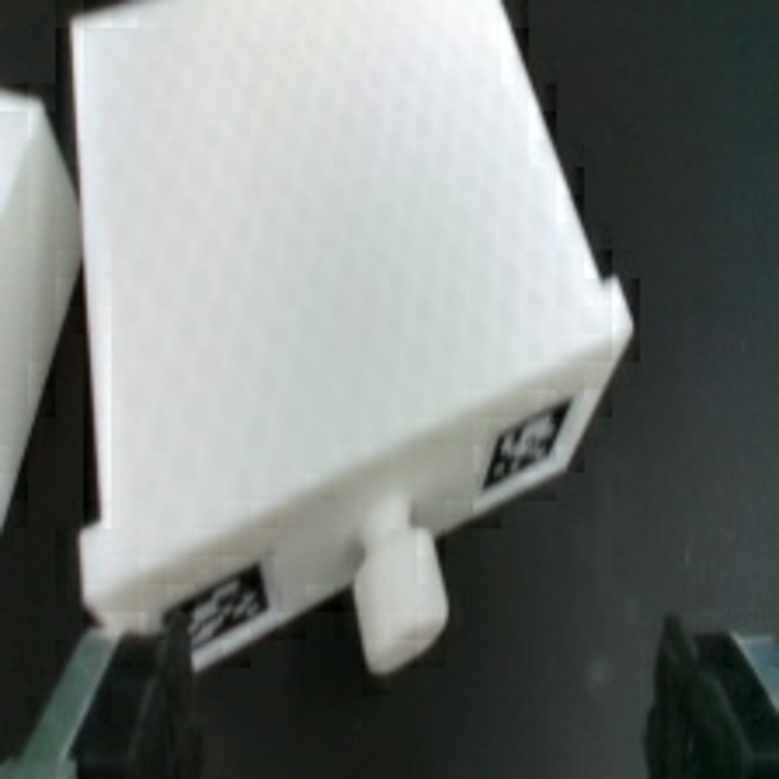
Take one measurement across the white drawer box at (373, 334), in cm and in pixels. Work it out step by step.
Real size ≈ 11.4 cm
Edges: (90, 340), (629, 330)
Size in pixels = √((629 - 90)² + (340 - 330)²) = 539 px
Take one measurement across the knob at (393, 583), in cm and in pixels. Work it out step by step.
Real size ≈ 2.0 cm
Edges: (351, 592), (440, 575)
Size in pixels = √((440 - 351)² + (592 - 575)²) = 91 px
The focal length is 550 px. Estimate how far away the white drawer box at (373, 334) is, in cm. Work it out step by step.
Distance = focal length × real size / size in pixels = 550 × 11.4 / 539 = 11.6 cm
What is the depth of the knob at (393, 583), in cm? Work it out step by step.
Distance = focal length × real size / size in pixels = 550 × 2.0 / 91 = 12.1 cm
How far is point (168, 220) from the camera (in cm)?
12.0
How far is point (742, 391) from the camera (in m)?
0.165
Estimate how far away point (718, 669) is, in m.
0.075
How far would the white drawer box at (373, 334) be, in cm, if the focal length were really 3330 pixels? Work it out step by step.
Distance = focal length × real size / size in pixels = 3330 × 11.4 / 539 = 70.4 cm
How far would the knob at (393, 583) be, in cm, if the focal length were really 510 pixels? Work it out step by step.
Distance = focal length × real size / size in pixels = 510 × 2.0 / 91 = 11.2 cm
